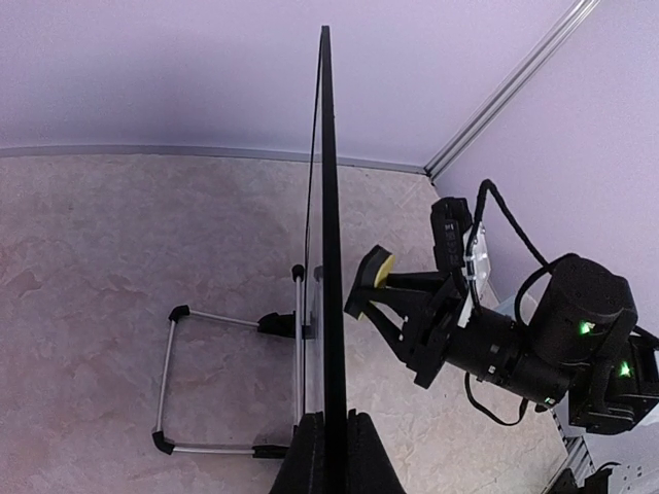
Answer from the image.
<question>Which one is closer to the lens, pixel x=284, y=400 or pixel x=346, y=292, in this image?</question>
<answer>Pixel x=284, y=400.</answer>
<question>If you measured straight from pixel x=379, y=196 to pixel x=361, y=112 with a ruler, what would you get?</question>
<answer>160 mm.</answer>
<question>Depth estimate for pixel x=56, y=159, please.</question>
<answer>383 mm.</answer>
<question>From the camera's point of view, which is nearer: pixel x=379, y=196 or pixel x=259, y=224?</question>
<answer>Pixel x=259, y=224.</answer>
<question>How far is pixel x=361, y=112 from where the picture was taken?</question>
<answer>634 mm.</answer>
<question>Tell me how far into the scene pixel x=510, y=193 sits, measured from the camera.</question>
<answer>733 mm.</answer>
